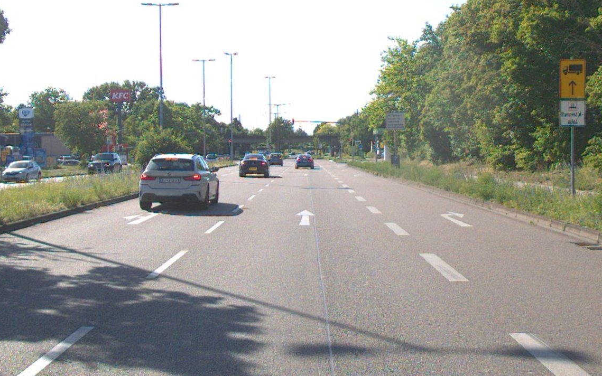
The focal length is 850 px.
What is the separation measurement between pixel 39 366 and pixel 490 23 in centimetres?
4315

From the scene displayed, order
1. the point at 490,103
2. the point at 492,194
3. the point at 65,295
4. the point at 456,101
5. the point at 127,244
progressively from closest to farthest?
the point at 65,295 → the point at 127,244 → the point at 492,194 → the point at 490,103 → the point at 456,101

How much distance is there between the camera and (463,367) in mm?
6329

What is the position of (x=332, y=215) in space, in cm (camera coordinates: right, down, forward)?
(81, 65, 2169)

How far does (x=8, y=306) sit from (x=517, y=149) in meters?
33.3

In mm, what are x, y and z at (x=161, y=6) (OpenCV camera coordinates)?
(-8537, -10644, 52219)

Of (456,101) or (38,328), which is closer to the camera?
(38,328)

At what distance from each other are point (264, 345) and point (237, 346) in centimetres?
22

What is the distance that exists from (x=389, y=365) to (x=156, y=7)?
48223 millimetres

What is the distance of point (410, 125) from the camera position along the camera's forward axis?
229 ft

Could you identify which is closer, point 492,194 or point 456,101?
point 492,194

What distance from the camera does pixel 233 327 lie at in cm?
775

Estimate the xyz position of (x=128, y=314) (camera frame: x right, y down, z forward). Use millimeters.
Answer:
(-1670, 1166, 8381)

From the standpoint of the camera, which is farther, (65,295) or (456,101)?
(456,101)

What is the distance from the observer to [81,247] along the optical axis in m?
14.3

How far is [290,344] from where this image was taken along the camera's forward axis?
7.01 m

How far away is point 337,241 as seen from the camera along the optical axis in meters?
15.3

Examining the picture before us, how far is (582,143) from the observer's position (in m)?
35.6

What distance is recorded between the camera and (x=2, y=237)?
1592cm

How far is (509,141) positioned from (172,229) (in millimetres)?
30740

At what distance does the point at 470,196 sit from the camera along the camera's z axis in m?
27.9

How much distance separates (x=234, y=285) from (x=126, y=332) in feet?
8.97

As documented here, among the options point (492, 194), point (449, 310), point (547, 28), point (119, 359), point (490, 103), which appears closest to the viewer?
point (119, 359)
